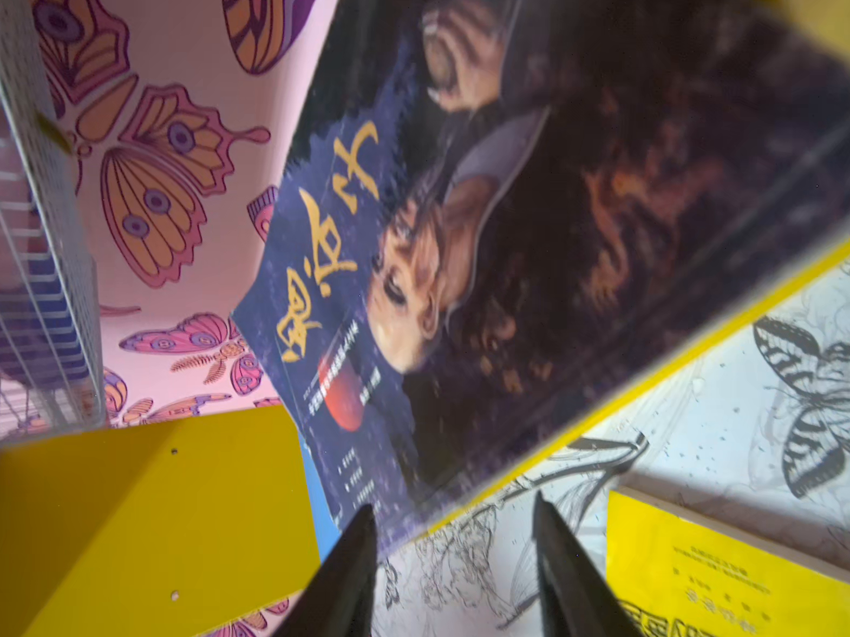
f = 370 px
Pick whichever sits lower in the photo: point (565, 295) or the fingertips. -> the fingertips
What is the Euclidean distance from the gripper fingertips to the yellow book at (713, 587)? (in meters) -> 0.210 meters
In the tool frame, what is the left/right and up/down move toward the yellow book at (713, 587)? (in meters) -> right 0.150 meters, down 0.136 meters
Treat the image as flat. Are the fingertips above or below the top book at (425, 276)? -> below
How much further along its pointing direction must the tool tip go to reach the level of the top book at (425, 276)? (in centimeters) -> 5.1 centimeters
